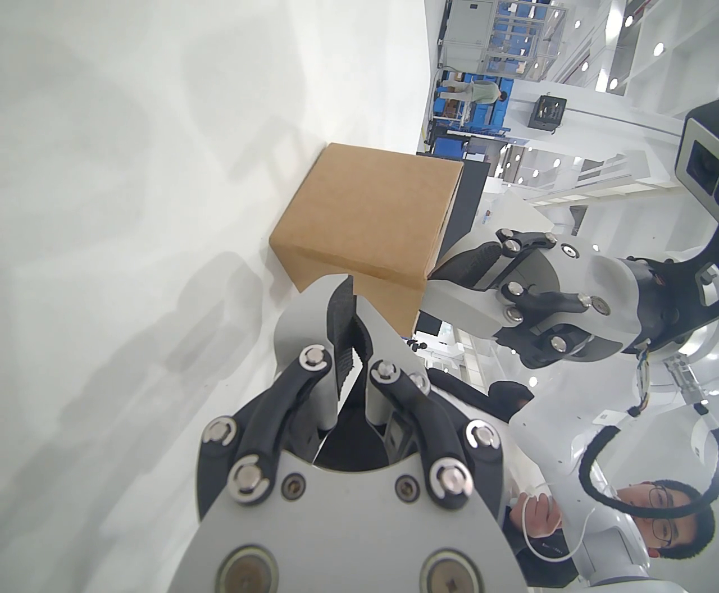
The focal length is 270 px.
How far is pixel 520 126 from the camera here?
5.518m

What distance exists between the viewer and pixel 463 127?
5.725 m

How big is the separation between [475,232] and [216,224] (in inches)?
5.09

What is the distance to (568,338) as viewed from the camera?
0.125 meters

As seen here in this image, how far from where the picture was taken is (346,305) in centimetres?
10.5

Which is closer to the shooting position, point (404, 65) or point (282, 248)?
point (282, 248)

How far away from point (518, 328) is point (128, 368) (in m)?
0.162

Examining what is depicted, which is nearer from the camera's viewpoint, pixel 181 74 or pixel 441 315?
pixel 181 74

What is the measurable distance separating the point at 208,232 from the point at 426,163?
0.389ft

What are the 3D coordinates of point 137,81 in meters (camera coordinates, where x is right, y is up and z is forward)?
(-0.053, 0.054, 0.061)

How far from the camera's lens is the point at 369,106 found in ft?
0.740

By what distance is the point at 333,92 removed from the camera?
16.1cm

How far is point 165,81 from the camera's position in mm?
67

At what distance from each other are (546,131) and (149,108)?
762.3cm

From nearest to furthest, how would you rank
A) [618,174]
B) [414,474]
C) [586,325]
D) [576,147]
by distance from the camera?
1. [414,474]
2. [586,325]
3. [618,174]
4. [576,147]

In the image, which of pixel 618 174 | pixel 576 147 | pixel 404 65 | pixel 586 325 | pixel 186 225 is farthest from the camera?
pixel 576 147

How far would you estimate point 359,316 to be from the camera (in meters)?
0.109

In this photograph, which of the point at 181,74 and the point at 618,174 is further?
the point at 618,174

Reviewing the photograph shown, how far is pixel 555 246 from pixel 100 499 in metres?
0.228

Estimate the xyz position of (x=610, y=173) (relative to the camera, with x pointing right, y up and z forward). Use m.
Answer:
(5.050, 2.467, 4.826)

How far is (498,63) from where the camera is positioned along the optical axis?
446.1 cm

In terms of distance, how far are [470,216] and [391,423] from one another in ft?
3.730

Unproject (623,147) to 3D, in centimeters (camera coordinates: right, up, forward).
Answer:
(531.9, 298.5, 474.7)
